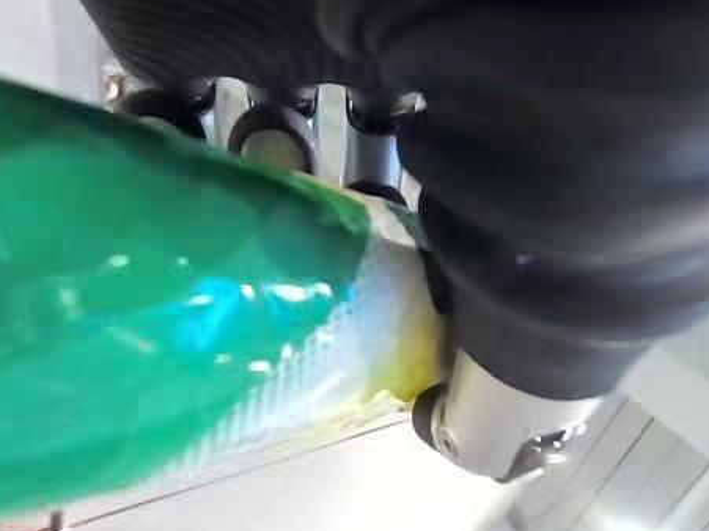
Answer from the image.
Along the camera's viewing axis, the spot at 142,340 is 5.2cm out.
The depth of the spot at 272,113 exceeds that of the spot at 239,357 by 5.5cm.
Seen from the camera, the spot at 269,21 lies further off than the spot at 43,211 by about 2.7cm.
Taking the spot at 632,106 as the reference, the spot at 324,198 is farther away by 3.4cm.
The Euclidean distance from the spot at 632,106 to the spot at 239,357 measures 5.6cm.
